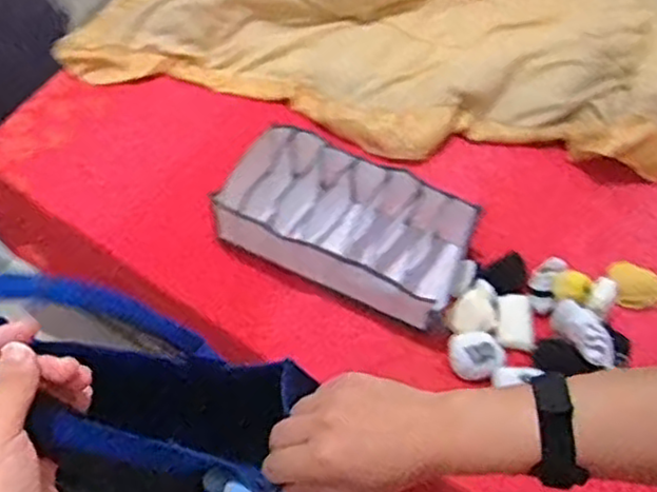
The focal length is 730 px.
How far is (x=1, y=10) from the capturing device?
1.411 metres

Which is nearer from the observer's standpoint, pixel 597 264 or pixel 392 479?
pixel 392 479

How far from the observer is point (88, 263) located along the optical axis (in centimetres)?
118.8

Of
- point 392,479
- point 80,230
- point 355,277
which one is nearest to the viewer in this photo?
point 392,479

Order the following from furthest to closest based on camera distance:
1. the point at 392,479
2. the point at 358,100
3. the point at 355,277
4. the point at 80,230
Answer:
the point at 358,100, the point at 80,230, the point at 355,277, the point at 392,479

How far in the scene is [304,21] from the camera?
1300mm

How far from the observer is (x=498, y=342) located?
104.1cm

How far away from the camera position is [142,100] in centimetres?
129.1

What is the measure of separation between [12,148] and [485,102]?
78.2 cm

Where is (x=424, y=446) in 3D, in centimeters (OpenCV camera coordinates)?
(6.1, 12.7, 46.4)

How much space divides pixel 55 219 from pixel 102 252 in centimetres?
10.1

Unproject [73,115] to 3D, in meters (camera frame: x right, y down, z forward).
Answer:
(-0.430, -0.221, 1.264)

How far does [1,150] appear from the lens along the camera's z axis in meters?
1.196

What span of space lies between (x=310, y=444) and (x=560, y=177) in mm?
876

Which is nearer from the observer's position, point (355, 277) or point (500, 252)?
point (355, 277)

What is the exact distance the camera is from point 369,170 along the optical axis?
1086mm

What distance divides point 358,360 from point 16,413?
0.712 metres

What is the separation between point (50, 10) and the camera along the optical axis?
56.82 inches

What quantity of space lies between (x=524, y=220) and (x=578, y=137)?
18.3cm

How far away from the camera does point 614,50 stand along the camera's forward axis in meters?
1.372

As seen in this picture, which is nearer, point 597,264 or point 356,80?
point 597,264

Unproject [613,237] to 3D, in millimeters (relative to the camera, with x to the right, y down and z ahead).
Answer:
(462, -14, 1165)

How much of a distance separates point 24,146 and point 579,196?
2.973 ft
